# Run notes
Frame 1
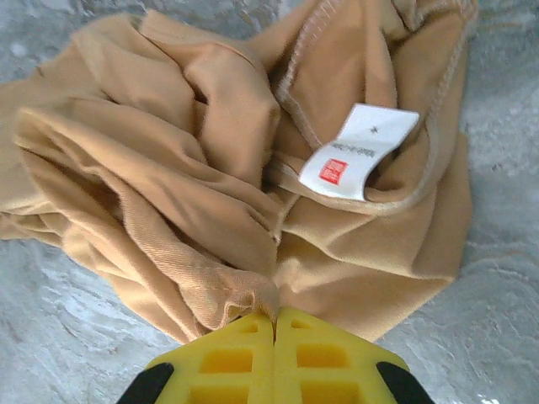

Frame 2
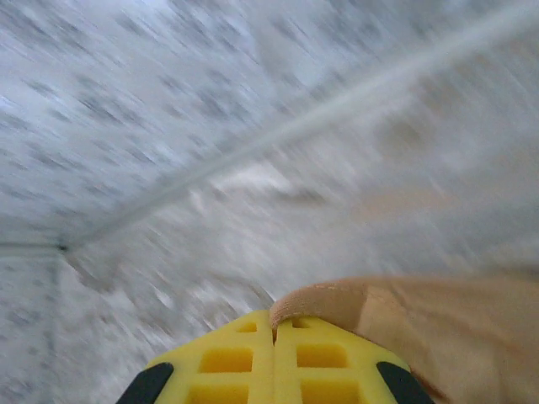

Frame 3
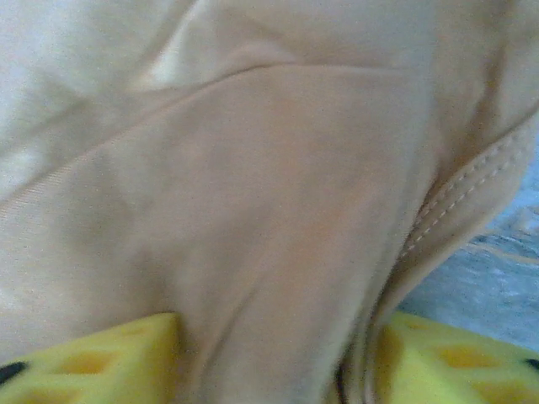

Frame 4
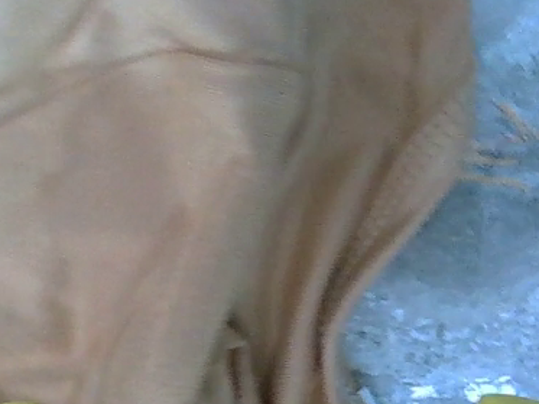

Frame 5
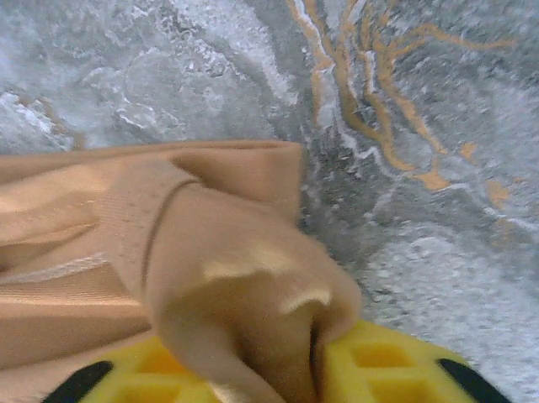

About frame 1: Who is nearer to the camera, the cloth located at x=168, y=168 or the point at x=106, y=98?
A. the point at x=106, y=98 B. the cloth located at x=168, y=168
B
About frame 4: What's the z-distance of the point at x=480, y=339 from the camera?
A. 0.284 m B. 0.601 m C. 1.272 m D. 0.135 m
D
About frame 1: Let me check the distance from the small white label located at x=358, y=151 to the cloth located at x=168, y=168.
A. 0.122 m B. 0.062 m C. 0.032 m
B
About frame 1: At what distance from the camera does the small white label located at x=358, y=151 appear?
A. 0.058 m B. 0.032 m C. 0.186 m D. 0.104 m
D
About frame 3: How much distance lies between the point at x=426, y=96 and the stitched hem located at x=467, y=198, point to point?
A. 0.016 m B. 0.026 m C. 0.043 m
B
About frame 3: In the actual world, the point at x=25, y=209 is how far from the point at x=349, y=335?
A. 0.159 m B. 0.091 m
B
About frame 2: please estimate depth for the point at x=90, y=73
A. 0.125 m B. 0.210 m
B
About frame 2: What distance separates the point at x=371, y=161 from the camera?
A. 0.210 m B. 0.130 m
A
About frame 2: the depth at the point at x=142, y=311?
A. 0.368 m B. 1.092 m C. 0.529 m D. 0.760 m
A
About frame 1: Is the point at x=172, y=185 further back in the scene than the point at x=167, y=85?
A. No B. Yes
A
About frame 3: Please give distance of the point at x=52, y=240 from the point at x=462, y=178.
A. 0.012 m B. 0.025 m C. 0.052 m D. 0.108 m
D
